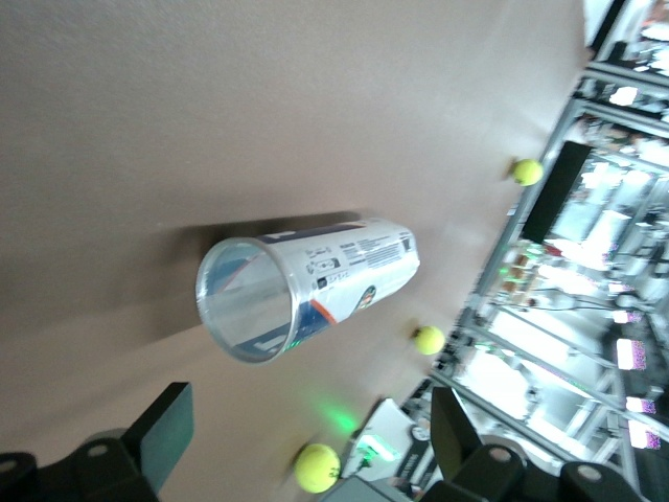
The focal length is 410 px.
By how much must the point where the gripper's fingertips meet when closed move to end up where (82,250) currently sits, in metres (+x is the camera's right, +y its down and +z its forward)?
(-0.105, -0.065, 0.017)

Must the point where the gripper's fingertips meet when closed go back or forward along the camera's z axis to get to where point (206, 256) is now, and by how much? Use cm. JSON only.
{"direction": "forward", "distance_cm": 7.9}

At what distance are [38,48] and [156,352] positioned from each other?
175 mm

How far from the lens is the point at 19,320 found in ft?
0.566

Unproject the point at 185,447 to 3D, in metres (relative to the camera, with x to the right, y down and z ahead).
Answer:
(-0.055, 0.069, 0.145)

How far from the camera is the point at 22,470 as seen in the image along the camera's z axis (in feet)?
0.313

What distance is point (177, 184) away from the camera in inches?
8.20

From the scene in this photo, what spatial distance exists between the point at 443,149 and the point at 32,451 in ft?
1.623

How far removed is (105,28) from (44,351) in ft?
0.476

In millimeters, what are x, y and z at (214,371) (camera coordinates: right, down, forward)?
(-96, 91, 317)

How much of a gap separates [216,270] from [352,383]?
0.499 metres

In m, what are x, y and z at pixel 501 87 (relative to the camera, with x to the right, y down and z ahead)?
(0.249, -0.256, 0.613)

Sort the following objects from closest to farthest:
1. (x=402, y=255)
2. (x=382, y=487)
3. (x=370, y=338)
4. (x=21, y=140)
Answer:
1. (x=21, y=140)
2. (x=402, y=255)
3. (x=370, y=338)
4. (x=382, y=487)

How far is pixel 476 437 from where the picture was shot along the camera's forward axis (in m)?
0.117

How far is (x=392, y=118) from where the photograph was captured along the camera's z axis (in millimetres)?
370

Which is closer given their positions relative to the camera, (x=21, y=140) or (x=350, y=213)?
(x=21, y=140)

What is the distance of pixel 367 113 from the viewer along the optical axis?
329 millimetres

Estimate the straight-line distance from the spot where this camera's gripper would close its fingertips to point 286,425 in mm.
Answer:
382

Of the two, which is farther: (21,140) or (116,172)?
(116,172)

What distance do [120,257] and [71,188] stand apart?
0.045 metres

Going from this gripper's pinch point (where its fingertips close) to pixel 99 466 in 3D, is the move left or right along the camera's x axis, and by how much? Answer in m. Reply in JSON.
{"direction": "left", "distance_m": 0.048}

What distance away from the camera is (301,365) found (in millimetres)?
459

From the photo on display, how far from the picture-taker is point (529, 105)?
843mm

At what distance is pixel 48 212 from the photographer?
0.162m

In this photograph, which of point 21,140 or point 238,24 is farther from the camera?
point 238,24

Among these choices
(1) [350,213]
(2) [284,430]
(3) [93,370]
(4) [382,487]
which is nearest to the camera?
(3) [93,370]

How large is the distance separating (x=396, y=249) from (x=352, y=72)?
0.142 m
